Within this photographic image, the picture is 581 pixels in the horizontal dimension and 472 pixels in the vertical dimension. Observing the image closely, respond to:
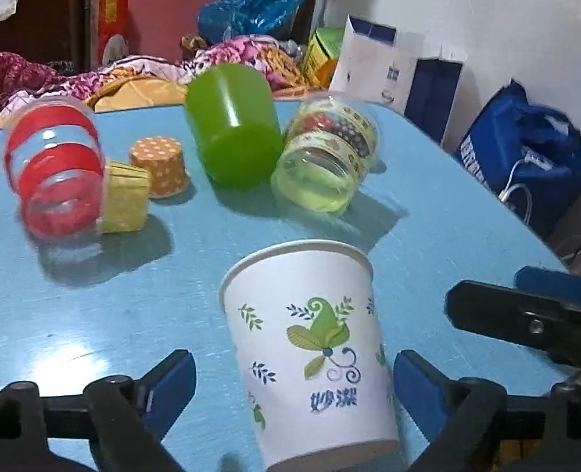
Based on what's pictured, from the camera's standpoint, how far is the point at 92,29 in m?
2.102

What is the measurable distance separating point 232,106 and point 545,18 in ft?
2.284

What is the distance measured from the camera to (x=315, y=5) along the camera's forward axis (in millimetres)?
1485

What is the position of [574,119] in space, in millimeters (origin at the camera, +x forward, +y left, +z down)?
(624, -498, -213)

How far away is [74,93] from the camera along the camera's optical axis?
1.079 m

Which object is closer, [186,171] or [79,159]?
[79,159]

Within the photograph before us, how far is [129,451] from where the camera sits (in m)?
0.067

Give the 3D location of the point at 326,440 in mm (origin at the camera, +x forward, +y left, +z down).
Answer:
(119, -11, 61)

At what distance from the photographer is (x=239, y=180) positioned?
1.024ft

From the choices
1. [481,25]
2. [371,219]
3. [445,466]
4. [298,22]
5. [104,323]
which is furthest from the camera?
[298,22]

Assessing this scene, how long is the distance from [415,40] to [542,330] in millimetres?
965

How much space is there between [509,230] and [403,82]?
20.76 inches

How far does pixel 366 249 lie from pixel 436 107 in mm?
655

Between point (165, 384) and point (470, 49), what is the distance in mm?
971

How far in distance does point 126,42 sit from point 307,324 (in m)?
2.702

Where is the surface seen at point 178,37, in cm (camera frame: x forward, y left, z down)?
(252.4, 71.9, -128.8)

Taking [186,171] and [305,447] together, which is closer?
[305,447]

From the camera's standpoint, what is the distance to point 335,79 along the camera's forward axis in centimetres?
97.7

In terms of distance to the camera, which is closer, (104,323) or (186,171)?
(104,323)

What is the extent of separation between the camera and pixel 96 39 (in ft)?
6.981

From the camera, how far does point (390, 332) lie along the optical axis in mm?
235

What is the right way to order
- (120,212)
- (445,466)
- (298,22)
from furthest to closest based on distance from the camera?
(298,22)
(120,212)
(445,466)

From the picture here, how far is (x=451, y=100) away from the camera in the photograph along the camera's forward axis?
2.744 feet
